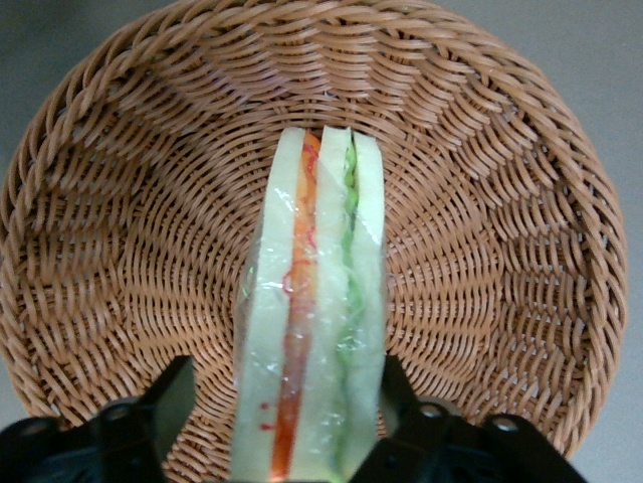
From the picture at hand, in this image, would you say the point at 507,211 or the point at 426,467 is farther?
the point at 507,211

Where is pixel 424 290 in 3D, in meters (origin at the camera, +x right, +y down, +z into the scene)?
(0.055, 0.024, 0.215)

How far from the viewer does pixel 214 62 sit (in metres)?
0.169

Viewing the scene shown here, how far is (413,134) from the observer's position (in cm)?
19.7

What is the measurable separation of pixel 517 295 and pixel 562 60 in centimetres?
12.6

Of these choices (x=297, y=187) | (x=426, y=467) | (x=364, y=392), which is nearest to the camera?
(x=426, y=467)

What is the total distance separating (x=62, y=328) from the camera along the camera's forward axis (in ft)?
0.670

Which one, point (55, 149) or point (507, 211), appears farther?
point (507, 211)

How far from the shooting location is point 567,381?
0.186 metres

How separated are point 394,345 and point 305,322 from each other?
0.109m

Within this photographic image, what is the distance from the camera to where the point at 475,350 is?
22.2 cm

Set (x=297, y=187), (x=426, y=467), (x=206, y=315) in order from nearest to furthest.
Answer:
(x=426, y=467) < (x=297, y=187) < (x=206, y=315)

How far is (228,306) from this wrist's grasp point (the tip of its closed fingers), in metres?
0.074

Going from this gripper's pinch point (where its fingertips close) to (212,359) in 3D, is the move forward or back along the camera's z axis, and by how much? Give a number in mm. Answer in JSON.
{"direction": "forward", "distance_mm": 68}

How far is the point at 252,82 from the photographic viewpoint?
0.185 metres

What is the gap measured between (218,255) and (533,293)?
0.554 feet

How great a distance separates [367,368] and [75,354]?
0.170 meters

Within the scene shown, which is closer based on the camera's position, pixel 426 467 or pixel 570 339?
pixel 426 467

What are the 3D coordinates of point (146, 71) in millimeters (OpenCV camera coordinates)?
(-75, -73, 163)

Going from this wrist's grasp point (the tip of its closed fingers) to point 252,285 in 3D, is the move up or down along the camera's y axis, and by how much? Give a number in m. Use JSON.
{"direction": "up", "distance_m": 0.038}

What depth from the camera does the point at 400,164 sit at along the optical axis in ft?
0.652

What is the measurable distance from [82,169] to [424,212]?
16.8 cm

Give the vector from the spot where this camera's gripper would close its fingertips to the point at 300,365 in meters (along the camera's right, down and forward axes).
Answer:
(0.005, -0.015, -0.041)

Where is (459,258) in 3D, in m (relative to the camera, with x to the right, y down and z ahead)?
(0.073, 0.006, 0.209)

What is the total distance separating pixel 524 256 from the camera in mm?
197

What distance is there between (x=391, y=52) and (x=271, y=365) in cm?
13.3

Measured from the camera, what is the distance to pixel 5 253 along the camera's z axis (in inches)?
6.84
